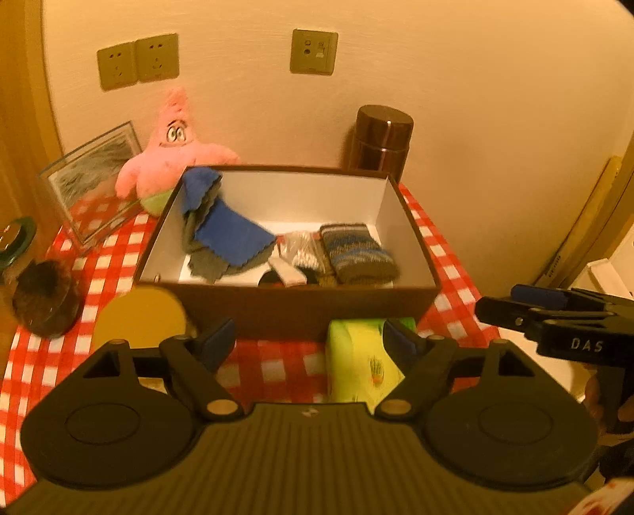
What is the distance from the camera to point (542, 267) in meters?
1.25

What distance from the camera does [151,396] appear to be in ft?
0.20

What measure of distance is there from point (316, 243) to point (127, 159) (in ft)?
1.32

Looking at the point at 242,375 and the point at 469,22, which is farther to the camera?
the point at 469,22

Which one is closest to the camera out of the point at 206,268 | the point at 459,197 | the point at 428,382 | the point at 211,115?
the point at 428,382

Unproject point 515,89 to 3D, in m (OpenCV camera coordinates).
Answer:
(0.550, -0.432, 0.556)

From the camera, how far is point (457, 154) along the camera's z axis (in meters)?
0.69

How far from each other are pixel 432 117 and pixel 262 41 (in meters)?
0.41

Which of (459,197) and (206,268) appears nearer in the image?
(206,268)

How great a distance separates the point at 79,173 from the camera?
39.3 centimetres

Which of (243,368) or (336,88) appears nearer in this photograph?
(243,368)

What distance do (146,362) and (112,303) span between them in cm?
19.3

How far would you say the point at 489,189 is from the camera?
0.79 meters

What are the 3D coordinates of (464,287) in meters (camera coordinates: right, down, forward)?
(0.271, 0.064, 0.464)

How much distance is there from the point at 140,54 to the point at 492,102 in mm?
810

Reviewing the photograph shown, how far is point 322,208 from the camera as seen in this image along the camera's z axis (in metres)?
0.53

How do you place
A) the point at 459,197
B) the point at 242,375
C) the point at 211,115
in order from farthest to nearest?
the point at 459,197 → the point at 211,115 → the point at 242,375

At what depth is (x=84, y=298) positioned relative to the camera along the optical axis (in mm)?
374

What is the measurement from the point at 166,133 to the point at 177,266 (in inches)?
9.64

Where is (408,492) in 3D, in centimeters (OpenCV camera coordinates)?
(1.7, 4.1, 3.5)

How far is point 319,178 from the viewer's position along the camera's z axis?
0.48m

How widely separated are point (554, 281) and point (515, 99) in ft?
3.85

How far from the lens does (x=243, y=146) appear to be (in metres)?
0.58
